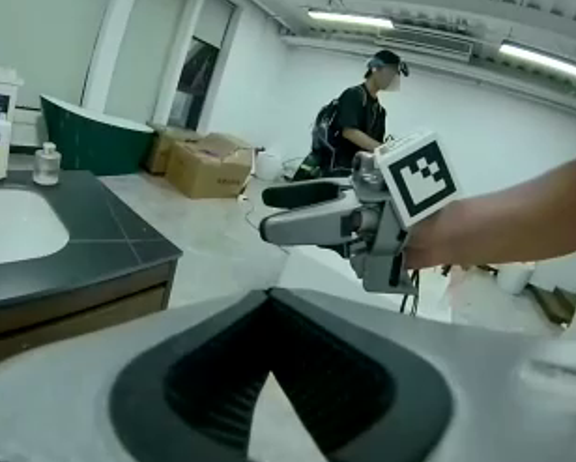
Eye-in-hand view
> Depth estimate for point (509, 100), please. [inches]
I'd estimate 126.6 in.
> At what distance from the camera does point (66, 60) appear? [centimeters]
It's roughly 210.4 cm from the lens.
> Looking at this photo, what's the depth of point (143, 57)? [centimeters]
Point (143, 57) sits about 274.9 cm away.
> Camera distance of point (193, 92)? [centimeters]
Point (193, 92) sits about 368.3 cm away.
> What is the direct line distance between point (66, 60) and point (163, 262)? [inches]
It comes to 125.8 in.
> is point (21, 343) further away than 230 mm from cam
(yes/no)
Yes
